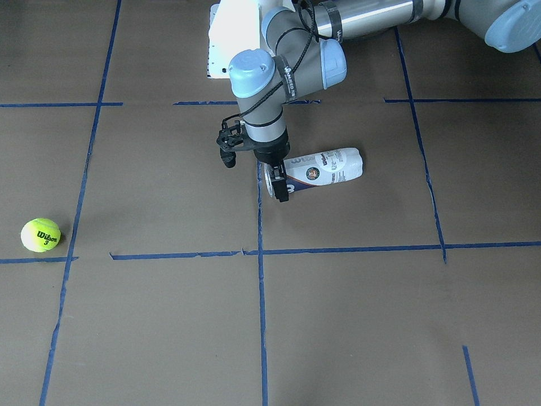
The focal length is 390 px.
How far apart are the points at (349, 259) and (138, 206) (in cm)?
47.9
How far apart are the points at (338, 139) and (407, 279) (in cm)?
37.1
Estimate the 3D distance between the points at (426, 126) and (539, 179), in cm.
29.4
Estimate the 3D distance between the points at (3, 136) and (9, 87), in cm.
14.7
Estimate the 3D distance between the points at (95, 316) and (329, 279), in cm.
47.3
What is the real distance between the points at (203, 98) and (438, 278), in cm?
70.7
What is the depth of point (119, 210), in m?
0.856
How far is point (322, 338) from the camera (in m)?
0.768
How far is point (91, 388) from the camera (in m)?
0.718
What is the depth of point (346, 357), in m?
0.755
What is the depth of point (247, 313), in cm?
78.1
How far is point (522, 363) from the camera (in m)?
0.765
